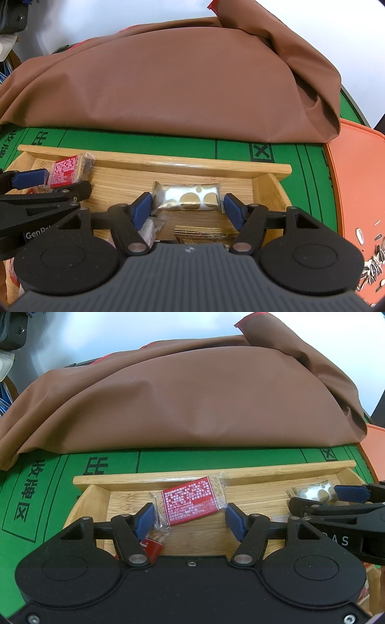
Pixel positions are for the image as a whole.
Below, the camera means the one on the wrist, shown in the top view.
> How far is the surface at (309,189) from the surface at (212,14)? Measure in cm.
63.3 centimetres.
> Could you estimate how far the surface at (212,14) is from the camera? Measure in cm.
50.0 centimetres.
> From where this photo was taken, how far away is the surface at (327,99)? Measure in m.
0.211 metres.
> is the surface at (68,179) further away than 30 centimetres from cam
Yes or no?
No.
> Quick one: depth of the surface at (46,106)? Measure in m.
0.209 metres.
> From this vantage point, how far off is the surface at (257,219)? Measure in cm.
7.9 centimetres.
